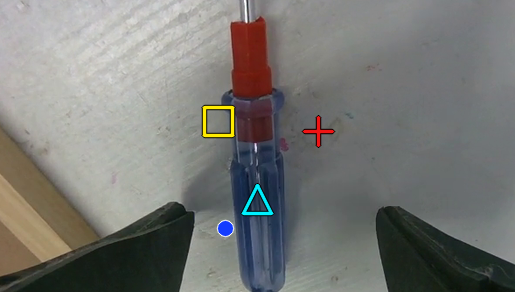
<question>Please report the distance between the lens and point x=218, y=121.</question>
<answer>Close to 143 mm.</answer>
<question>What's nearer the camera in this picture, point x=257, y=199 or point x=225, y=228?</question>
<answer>Point x=257, y=199 is the nearer one.</answer>
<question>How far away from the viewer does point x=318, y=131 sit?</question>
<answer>Point x=318, y=131 sits about 140 mm away.</answer>
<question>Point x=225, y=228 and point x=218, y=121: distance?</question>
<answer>46 mm</answer>
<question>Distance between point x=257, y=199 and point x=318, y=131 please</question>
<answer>Roughly 34 mm.</answer>
